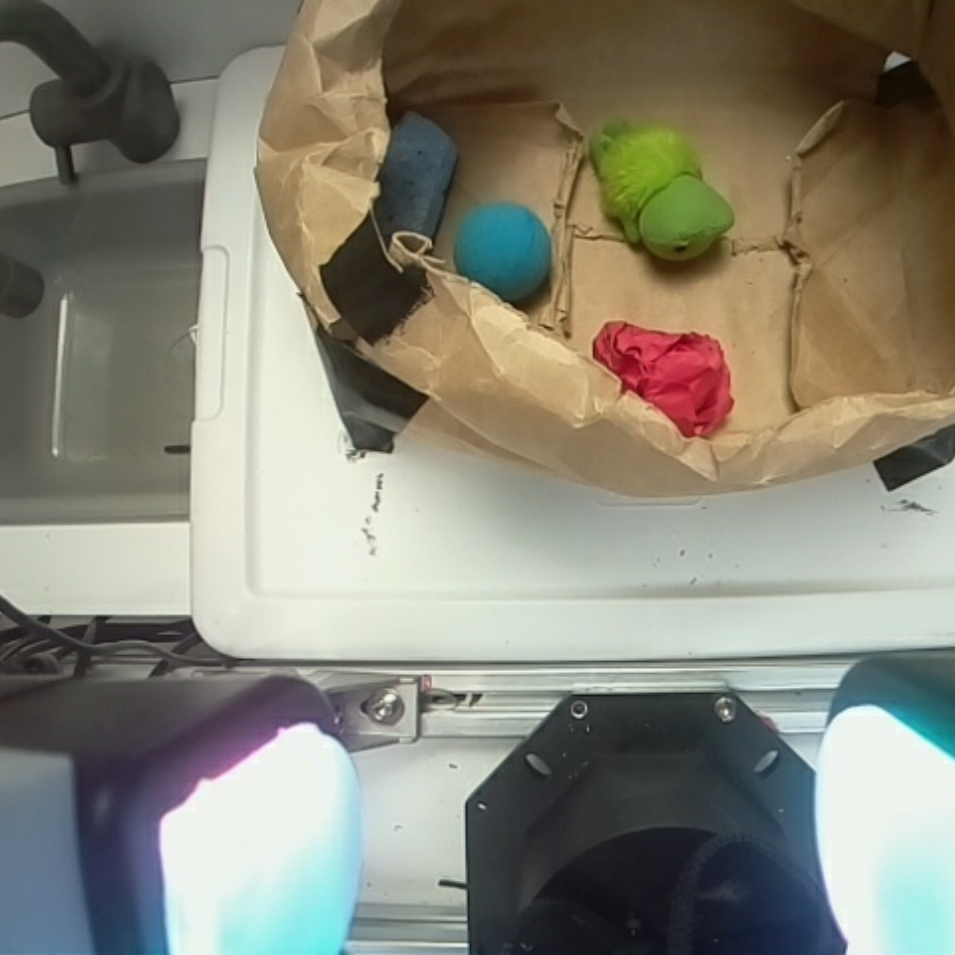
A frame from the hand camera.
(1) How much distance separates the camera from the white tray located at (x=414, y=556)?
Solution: Looks like 28.7 cm.
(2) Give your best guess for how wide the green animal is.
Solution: I'd estimate 4.3 cm.
